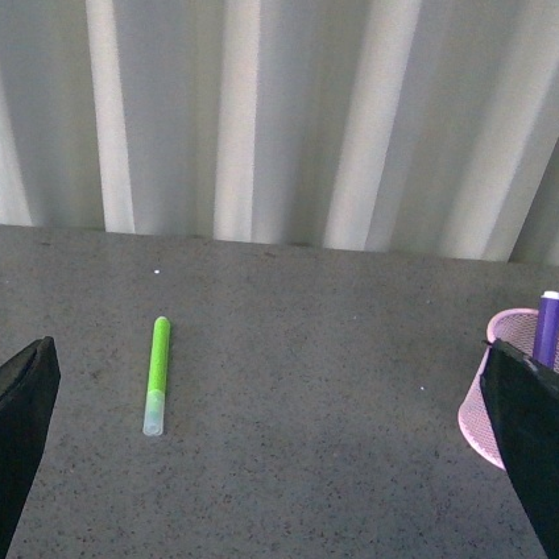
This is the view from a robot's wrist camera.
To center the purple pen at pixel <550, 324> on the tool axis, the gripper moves 24.5 cm to the right and 17.8 cm down.
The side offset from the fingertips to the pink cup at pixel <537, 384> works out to 4.3 cm to the right.
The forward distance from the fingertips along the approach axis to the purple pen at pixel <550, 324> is 23.7 cm.
